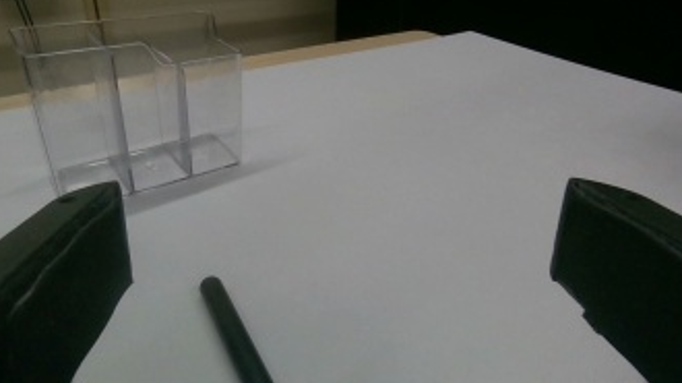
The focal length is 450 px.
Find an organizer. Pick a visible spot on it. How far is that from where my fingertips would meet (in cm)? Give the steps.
Where the fingertips would meet: at (334, 197), depth ≈ 11.4 cm
Organizer: at (133, 79), depth ≈ 26.1 cm
Forward = object depth - fingertip depth = 26.1 - 11.4 = 14.7 cm
Right of the fingertips ≈ -10.5 cm
Down from the fingertips ≈ -5.9 cm
Distance = √(forward² + right² + down²) = √(14.7² + (-10.5)² + (-5.9)²) = 19.0 cm
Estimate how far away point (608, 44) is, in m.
0.959
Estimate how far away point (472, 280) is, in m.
0.247
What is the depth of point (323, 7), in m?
1.932
